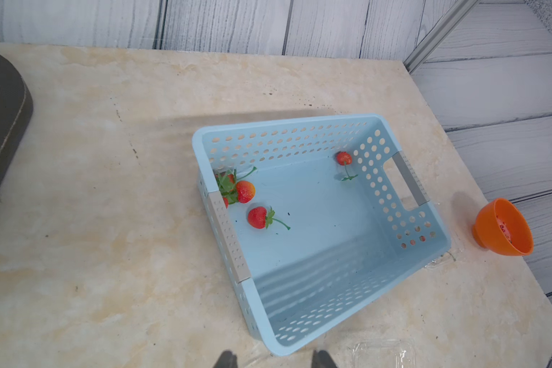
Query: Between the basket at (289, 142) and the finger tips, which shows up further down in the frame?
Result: The finger tips
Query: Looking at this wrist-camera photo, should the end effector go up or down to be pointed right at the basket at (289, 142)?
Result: Up
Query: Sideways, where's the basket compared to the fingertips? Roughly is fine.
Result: Right 3 cm
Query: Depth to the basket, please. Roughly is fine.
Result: 31 cm
